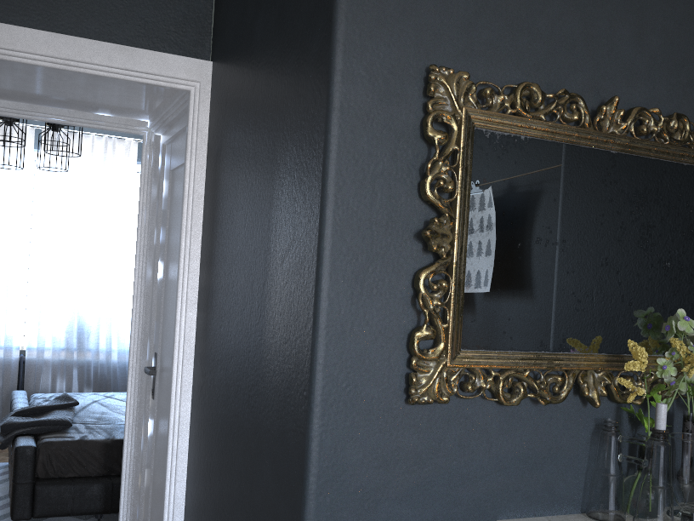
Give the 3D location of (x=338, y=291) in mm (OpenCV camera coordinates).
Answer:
(-20, 68, 1649)

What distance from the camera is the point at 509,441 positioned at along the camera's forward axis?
1838mm

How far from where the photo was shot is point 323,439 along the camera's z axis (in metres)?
1.63

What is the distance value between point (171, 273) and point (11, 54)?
1126mm

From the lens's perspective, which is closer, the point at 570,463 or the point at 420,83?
the point at 420,83

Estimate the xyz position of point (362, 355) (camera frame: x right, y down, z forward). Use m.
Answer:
(0.04, 0.21, 1.67)

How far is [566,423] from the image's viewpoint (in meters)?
1.91

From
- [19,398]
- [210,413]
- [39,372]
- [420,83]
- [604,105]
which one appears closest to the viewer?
[420,83]

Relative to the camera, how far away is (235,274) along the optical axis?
2.23m

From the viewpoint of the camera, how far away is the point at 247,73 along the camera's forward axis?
2.26 meters

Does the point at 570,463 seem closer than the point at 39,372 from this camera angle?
Yes

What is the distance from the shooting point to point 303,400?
1.67m

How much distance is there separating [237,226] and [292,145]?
1.52 feet

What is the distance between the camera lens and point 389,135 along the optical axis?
1.71 metres

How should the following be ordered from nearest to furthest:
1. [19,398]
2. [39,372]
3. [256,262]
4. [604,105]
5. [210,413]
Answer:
[604,105] < [256,262] < [210,413] < [19,398] < [39,372]

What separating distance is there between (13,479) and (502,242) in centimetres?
332

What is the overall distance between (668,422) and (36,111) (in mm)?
2782

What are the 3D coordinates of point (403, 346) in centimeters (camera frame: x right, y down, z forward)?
(13, 20, 172)

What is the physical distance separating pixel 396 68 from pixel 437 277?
48 centimetres

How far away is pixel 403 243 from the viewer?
1.72 meters

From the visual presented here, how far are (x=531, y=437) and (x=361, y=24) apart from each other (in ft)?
3.49

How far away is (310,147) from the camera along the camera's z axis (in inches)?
68.3

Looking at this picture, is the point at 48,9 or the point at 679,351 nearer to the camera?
the point at 679,351
